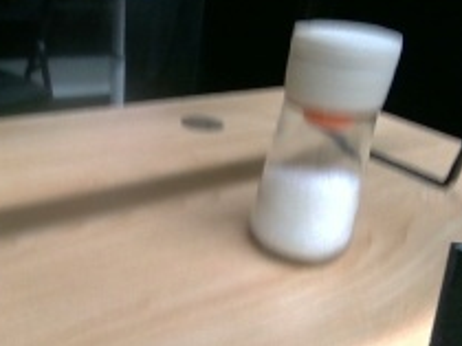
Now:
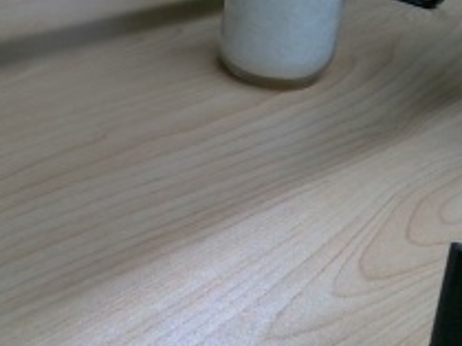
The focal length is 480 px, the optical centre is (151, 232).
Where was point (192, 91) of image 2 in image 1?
[225, 260]
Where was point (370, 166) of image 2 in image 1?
out of view
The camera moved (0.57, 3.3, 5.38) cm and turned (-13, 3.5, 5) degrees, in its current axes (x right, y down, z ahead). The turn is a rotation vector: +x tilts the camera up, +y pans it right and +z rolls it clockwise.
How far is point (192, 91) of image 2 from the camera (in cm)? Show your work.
Match in image 1: (225, 260)
Lens distortion: small
Corrected for the turn = (225, 260) rotated by (13, -3.5, -5) degrees = (193, 145)
Shift in y = 145 - 91 = 54 px
Pixels from centre = 145 - 232 = -87 px
Depth = (focal length · move down - pixels from centre · move ahead) / shift = (480 · 3.3 - (-87) · 5.38) / 54 = (1584 - (-468.06)) / 54 = 2052.06 / 54 = 38.0 cm
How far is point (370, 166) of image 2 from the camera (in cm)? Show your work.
Match in image 1: out of view, so can't triangulate
Depth by eye ≈ 30.0 cm
